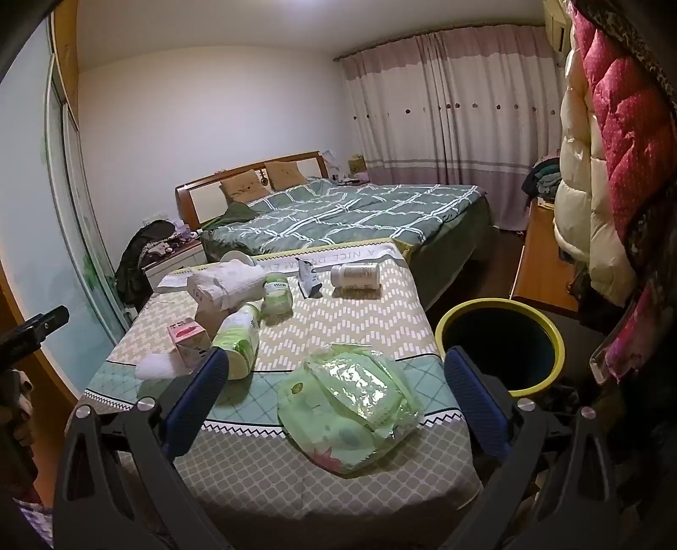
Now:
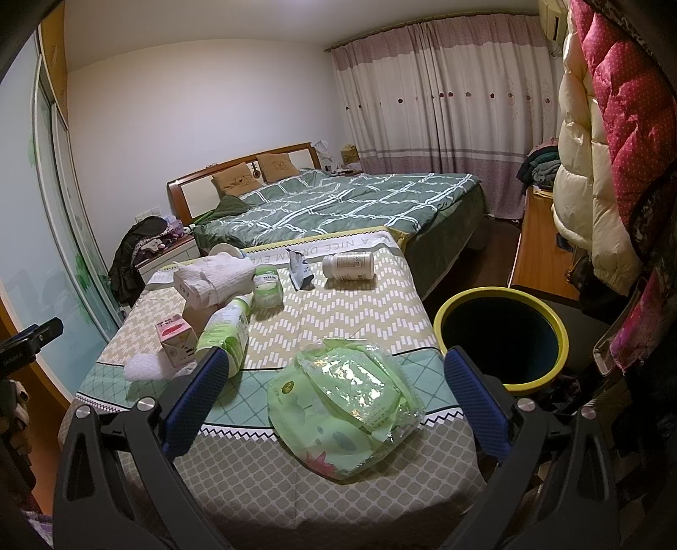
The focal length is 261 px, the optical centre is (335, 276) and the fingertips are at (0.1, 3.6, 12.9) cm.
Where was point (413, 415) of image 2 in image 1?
[413, 415]
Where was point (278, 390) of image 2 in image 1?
[288, 391]
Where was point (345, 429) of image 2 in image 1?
[350, 426]
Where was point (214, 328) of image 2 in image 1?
[227, 331]
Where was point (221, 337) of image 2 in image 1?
[235, 340]
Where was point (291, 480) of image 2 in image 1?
[298, 474]
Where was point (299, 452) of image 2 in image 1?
[307, 448]
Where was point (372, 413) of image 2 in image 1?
[375, 413]
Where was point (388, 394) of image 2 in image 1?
[391, 395]
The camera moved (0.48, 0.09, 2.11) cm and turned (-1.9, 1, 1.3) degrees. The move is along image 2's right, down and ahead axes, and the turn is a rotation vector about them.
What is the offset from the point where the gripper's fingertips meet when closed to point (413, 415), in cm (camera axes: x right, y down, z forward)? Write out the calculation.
Match in image 1: (413, 415)
Lens distortion: noticeable, but triangulation still works here
Without the rotation = (413, 415) rotated by (1.9, -1, -1.3) degrees = (410, 402)
Parallax in y = 402 - 415 = -13 px
Pixels from centre = 402 - 276 = 126 px
Depth = (focal length * move down - pixels from centre * move ahead) / parallax = (261 * 0.09 - 126 * 2.11) / (-13) = (23.49 - 265.86) / (-13) = -242.37 / (-13) = 18.6 cm
Right of the camera: about 6.4 cm
Down from the camera: about 11.5 cm
From the fingertips = (right, down, depth) - fingertips = (6.4, 11.5, 18.6) - (0.1, 3.6, 12.9) = (6.3, 7.9, 5.7) cm
Between the fingers? no
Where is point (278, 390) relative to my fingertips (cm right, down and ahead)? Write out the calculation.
Match in image 1: (288, 391)
Lens distortion: small
Without the rotation = (288, 391) rotated by (1.9, -1, -1.3) degrees = (286, 382)
Parallax in x = 286 - 278 = 8 px, too small to triangulate
Depth: about 24.5 cm
Right of the camera: about -5.8 cm
Down from the camera: about 11.7 cm
From the fingertips = (right, down, depth) - fingertips = (-5.8, 11.7, 24.5) - (0.1, 3.6, 12.9) = (-5.9, 8.1, 11.6) cm
Between the fingers? no
